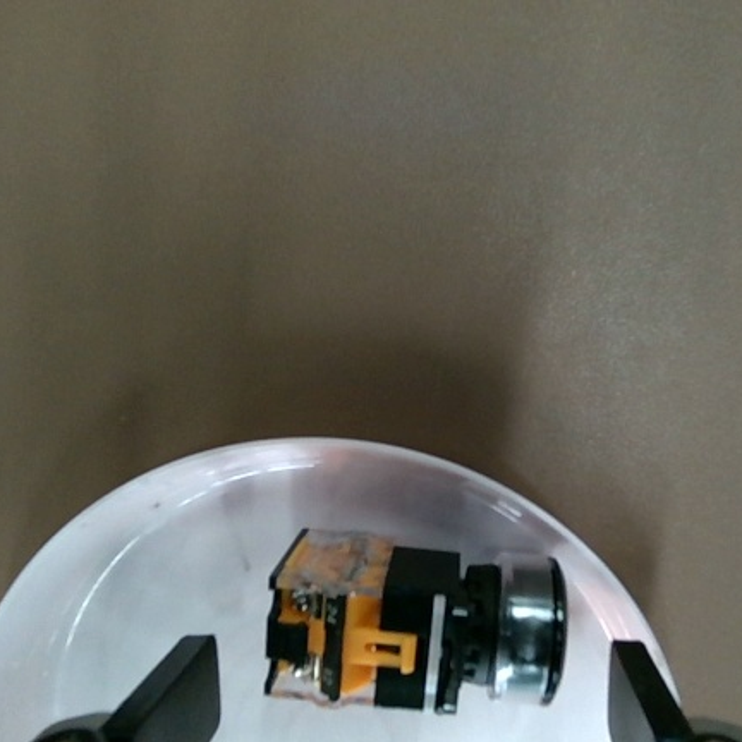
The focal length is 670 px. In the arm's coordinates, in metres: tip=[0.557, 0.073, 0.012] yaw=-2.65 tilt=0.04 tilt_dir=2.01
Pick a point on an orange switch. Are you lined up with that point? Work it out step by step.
Orange switch: at (409, 627)
Going straight down, the gripper lands at: (421, 657)
Error right in the picture ~ -0.001 m
Error up in the picture ~ 0.020 m
Picture right, in the arm's axes = (cos(yaw), sin(yaw)) = (cos(-2.65), sin(-2.65)) = (-0.882, -0.472)
Picture up, in the arm's axes = (-sin(yaw), cos(yaw)) = (0.472, -0.882)
Move = error right * picture right + error up * picture up = -0.001 * (-0.882, -0.472) + 0.020 * (0.472, -0.882) = (0.010, -0.017) m
Target = tip + move = (0.557, 0.073) + (0.010, -0.017) = (0.567, 0.056) m
Distance to move = sqrt(0.010**2 + (-0.017)**2) = 0.01972 m
Lined up (within 0.02 m)? 0.01972 < 0.02, so yes
